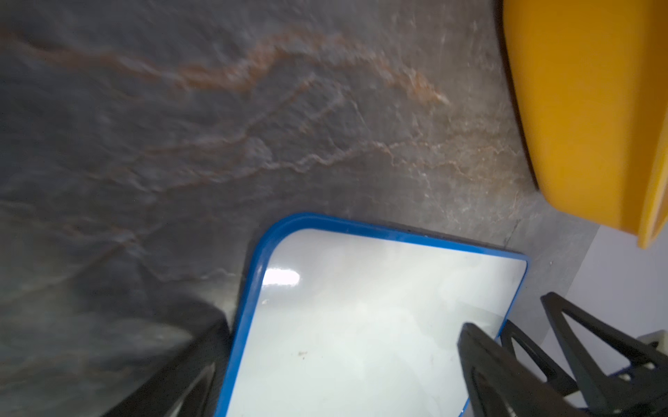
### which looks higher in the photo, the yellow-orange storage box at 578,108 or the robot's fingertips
the yellow-orange storage box at 578,108

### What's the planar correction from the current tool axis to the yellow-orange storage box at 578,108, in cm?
right: 12.6 centimeters, then up: 7.6 centimeters

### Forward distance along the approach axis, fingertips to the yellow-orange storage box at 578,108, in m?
around 0.068 meters

